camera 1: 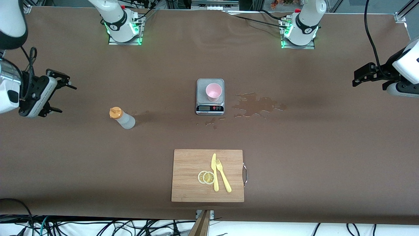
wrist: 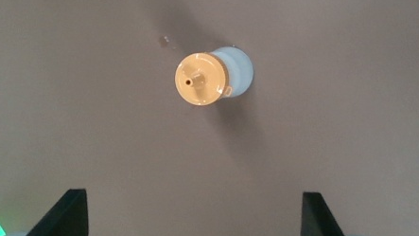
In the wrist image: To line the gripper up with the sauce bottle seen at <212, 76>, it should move 0.3 cm to the right and 2.7 cm up.
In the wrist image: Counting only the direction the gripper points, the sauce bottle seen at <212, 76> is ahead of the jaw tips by 20.1 cm.
